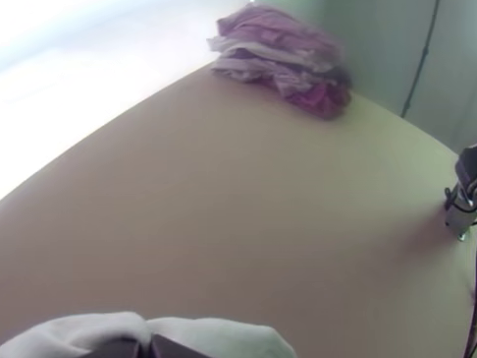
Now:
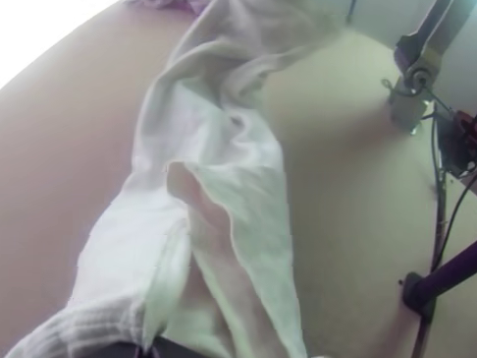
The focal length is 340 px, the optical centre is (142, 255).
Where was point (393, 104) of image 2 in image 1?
[448, 211]
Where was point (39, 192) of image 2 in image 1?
[122, 255]
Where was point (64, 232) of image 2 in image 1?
[144, 300]
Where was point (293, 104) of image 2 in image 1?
[360, 203]
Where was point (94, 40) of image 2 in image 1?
[179, 106]
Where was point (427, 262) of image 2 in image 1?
out of view
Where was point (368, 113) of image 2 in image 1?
[424, 218]
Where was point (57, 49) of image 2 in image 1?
[141, 108]
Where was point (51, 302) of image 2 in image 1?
out of view
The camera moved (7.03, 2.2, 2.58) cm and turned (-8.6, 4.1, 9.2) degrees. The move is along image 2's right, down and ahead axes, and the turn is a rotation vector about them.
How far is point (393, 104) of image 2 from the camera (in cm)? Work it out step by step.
In image 1: (448, 211)
Lens distortion: too large to triangulate
Estimated depth ≈ 41.6 cm
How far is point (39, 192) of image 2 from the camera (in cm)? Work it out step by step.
In image 1: (122, 255)
Lens distortion: too large to triangulate
Estimated depth ≈ 42.9 cm
